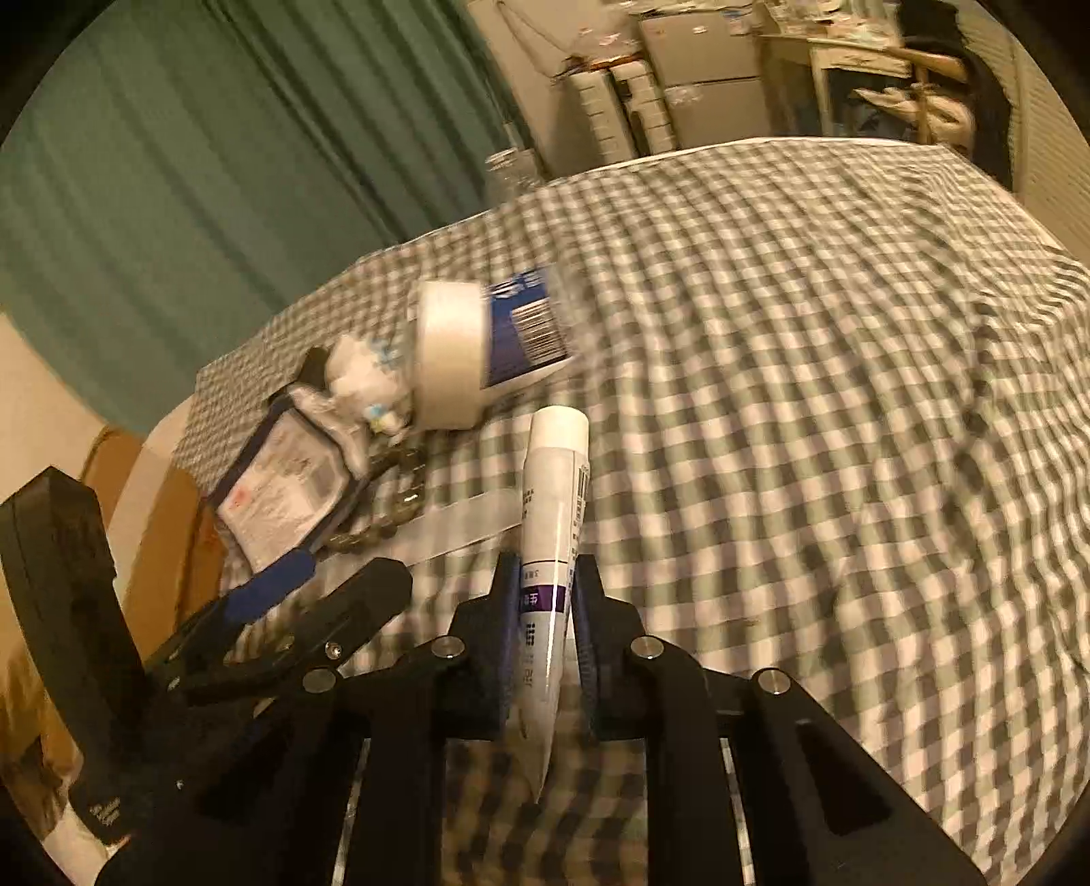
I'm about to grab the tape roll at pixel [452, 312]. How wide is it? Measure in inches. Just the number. 1.3
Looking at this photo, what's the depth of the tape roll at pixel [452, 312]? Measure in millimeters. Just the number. 171
